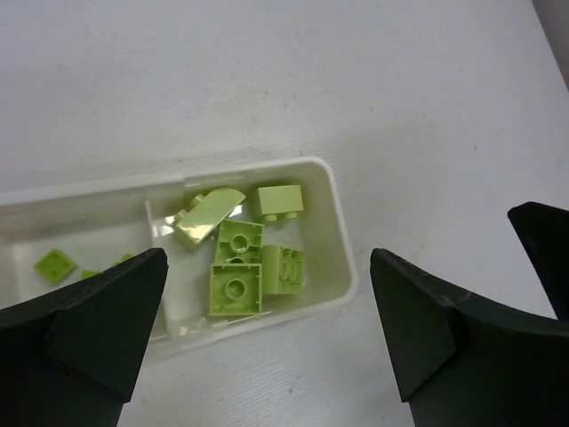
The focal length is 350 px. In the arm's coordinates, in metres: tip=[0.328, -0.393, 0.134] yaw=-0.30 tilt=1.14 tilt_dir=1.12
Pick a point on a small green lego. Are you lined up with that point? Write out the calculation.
Small green lego: pixel (234, 282)
Where the gripper would land, going straight down: (241, 270)
Gap right in the image ~ -0.004 m
Gap up in the image ~ -0.008 m
Image right, in the arm's axes = (cos(yaw), sin(yaw)) = (cos(-0.30), sin(-0.30)) = (0.955, -0.296)
Image up, in the arm's axes = (-sin(yaw), cos(yaw)) = (0.296, 0.955)
Move = gap right * image right + gap up * image up = -0.004 * (0.955, -0.296) + (-0.008) * (0.296, 0.955) = (-0.006, -0.006) m
New position = tip + move = (0.328, -0.393) + (-0.006, -0.006) = (0.322, -0.399) m
Length of the move = sqrt((-0.006)**2 + (-0.006)**2) = 0.008 m
Lined up (within 0.02 m)? 0.008 < 0.02, so yes
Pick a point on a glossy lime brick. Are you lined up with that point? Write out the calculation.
Glossy lime brick: pixel (283, 262)
Where the gripper would land, going straight down: (241, 270)
Gap right in the image ~ 0.029 m
Gap up in the image ~ 0.006 m
Image right, in the arm's axes = (cos(yaw), sin(yaw)) = (cos(-0.30), sin(-0.30)) = (0.955, -0.296)
Image up, in the arm's axes = (-sin(yaw), cos(yaw)) = (0.296, 0.955)
Move = gap right * image right + gap up * image up = 0.029 * (0.955, -0.296) + 0.006 * (0.296, 0.955) = (0.029, -0.003) m
New position = tip + move = (0.328, -0.393) + (0.029, -0.003) = (0.357, -0.396) m
Length of the move = sqrt(0.029**2 + (-0.003)**2) = 0.029 m
Lined up (within 0.02 m)? 0.029 >= 0.02, so no
